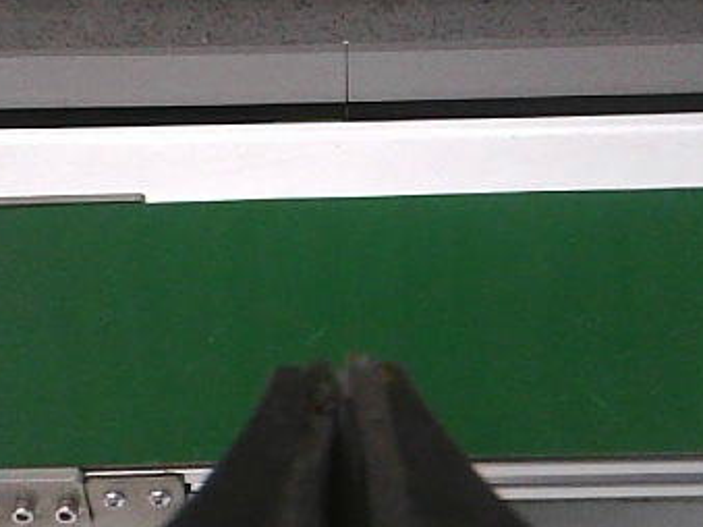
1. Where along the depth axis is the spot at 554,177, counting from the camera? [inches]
23.3 in from the camera.
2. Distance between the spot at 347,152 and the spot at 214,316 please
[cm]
I get 22.6 cm.
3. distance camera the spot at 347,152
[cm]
Roughly 61.3 cm.
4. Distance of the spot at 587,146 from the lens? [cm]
That's 61.3 cm.
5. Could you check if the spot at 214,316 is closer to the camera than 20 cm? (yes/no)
No
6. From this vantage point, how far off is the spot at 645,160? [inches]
23.7 in, roughly.
